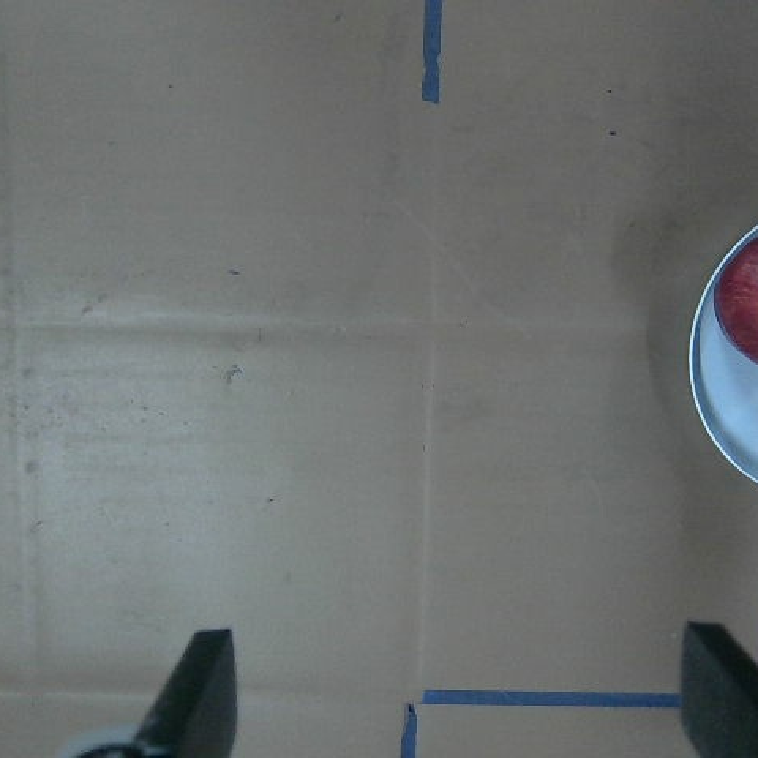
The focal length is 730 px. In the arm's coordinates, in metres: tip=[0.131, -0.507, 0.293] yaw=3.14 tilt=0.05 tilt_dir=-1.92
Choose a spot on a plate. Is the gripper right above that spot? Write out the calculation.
Plate: pixel (735, 390)
Where the gripper would land: (415, 449)
Error right in the image ≈ 0.194 m
Error up in the image ≈ 0.032 m
Image right, in the arm's axes = (cos(yaw), sin(yaw)) = (cos(3.14), sin(3.14)) = (-1.000, 0.002)
Image up, in the arm's axes = (-sin(yaw), cos(yaw)) = (-0.002, -1.000)
Move = error right × image right + error up × image up = 0.194 × (-1.000, 0.002) + 0.032 × (-0.002, -1.000) = (-0.194, -0.032) m
New position = tip + move = (0.131, -0.507) + (-0.194, -0.032) = (-0.063, -0.539) m
Length of the move = √((-0.194)² + (-0.032)²) = 0.197 m
Lined up (within 0.02 m)? 0.197 ≥ 0.02, so no
